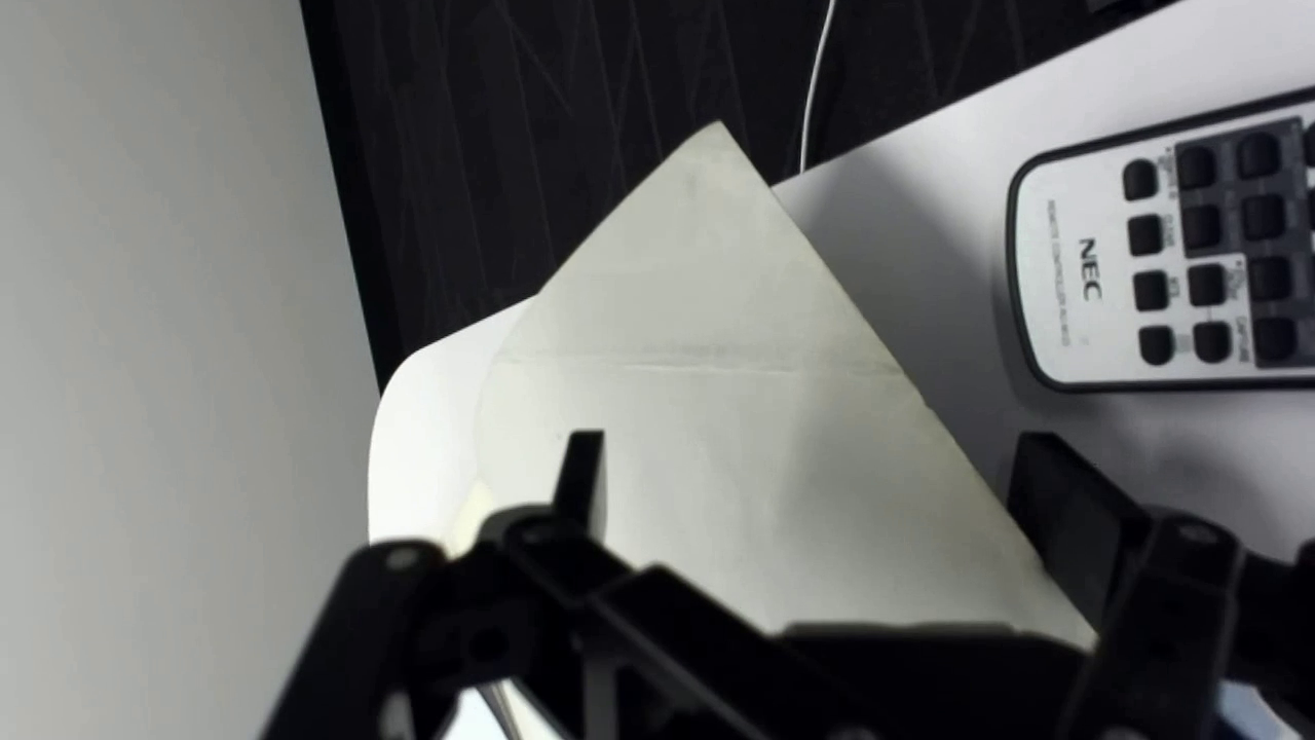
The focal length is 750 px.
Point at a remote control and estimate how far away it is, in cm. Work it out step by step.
Location: (1162, 214)
Opposite edges: (1160, 126), (1164, 389)
Size in pixels = √((1164 − 1160)² + (389 − 126)²) = 263 px
True size ≈ 4.8 cm
Depth = focal length × true size / size in pixels = 750 × 4.8 / 263 = 13.7 cm
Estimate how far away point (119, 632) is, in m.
1.738
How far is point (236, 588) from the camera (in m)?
1.934
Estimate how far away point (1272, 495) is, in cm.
13.8
